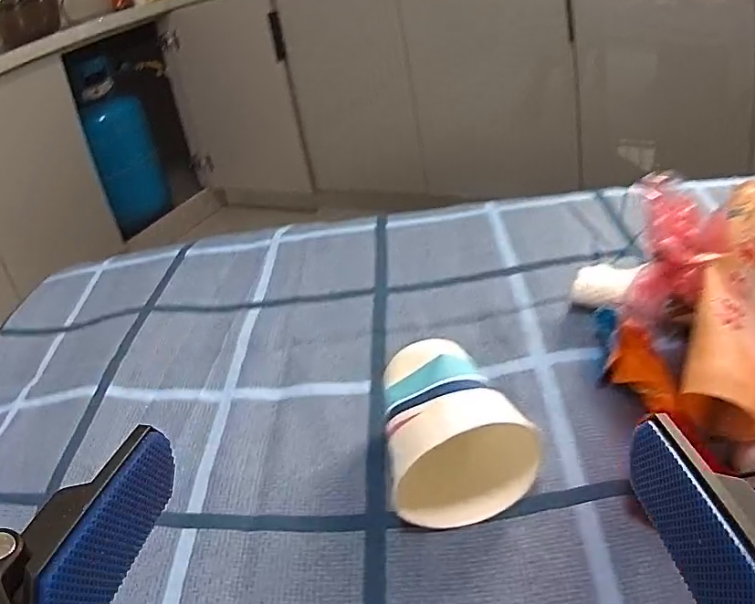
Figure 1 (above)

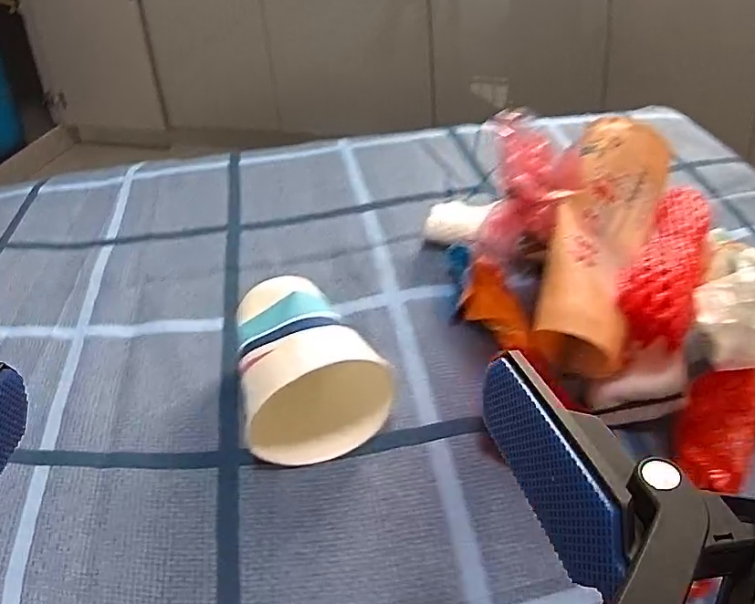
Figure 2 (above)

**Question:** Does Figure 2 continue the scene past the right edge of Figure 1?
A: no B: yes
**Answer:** B: yes

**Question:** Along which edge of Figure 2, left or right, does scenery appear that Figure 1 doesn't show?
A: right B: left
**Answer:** A: right

